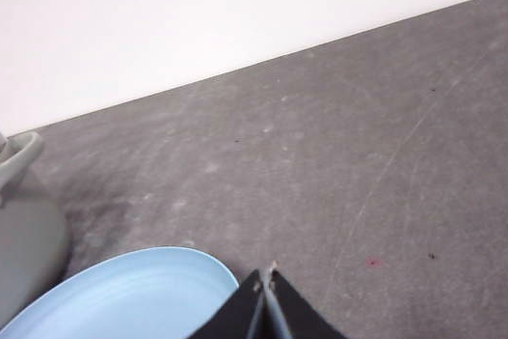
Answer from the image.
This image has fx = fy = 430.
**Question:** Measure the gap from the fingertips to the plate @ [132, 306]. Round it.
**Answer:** ~22 cm

